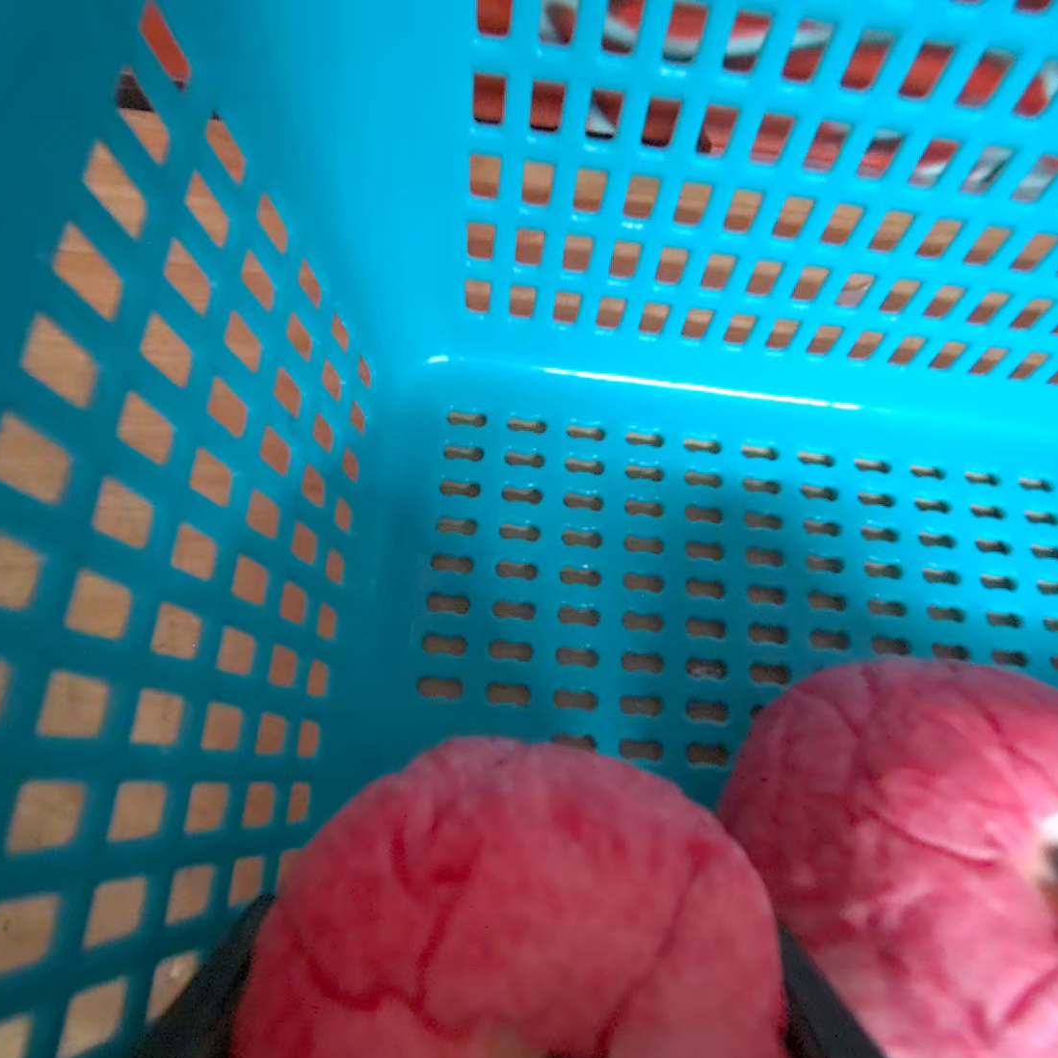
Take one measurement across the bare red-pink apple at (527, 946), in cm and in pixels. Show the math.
Actual size ≈ 6.2 cm
Edge pixels: (254, 946), (778, 946)
Size in pixels = 778 - 254 = 524 px
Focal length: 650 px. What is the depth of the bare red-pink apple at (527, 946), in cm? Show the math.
Depth = focal length * actual size / size in pixels = 650 * 6.2 / 524 = 7.7 cm
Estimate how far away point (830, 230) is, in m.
0.14
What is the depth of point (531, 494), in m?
0.16
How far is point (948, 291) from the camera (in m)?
0.15
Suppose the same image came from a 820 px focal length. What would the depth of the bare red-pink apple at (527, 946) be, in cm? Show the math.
Depth = focal length * actual size / size in pixels = 820 * 6.2 / 524 = 9.7 cm
